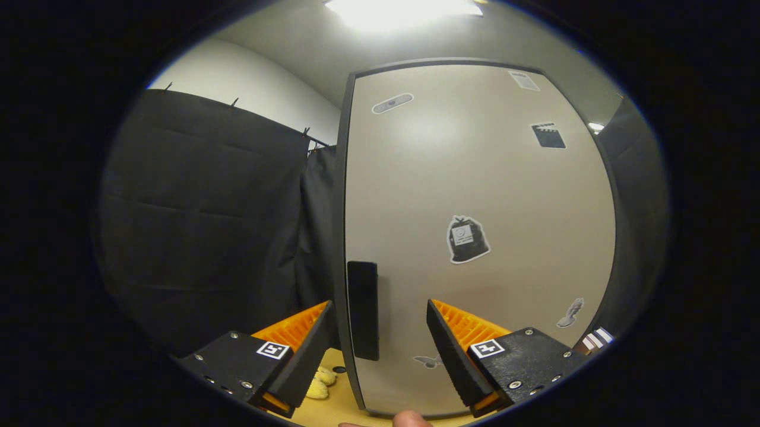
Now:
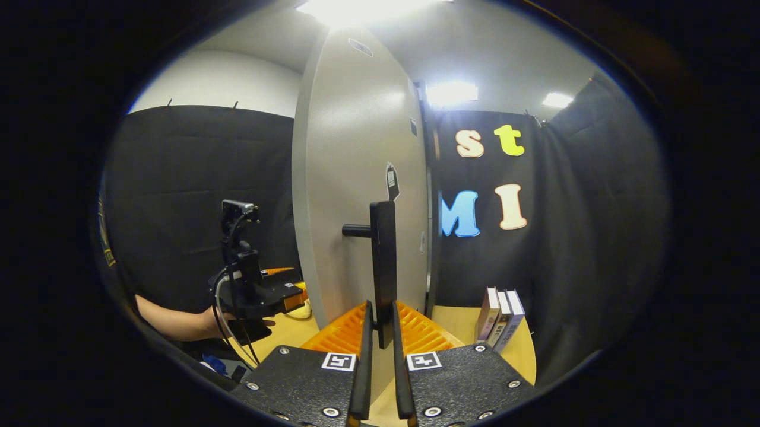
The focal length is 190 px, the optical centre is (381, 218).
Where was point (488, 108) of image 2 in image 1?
hidden
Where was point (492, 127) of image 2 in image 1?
hidden
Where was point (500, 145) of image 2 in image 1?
hidden
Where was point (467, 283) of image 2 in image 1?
hidden
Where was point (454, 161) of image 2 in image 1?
hidden
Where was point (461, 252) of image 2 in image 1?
hidden
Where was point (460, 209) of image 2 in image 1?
hidden
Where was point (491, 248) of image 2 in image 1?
hidden
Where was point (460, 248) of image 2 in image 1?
hidden
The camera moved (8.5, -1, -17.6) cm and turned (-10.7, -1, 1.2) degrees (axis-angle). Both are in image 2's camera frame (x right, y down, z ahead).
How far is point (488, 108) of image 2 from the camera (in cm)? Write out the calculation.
Match in image 1: hidden, so can't triangulate
Depth by eye ≈ 115.8 cm
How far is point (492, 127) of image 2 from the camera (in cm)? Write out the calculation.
Match in image 1: hidden, so can't triangulate
Depth by eye ≈ 111.5 cm
